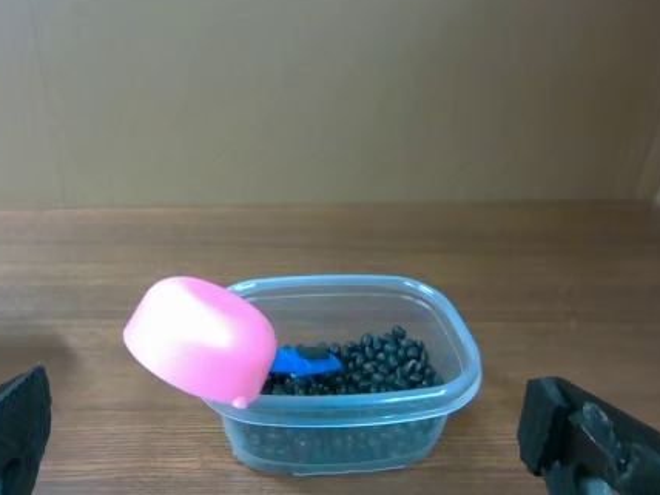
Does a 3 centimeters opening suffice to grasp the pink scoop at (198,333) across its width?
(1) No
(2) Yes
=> 1
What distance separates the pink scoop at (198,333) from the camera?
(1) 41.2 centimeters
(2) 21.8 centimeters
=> 2
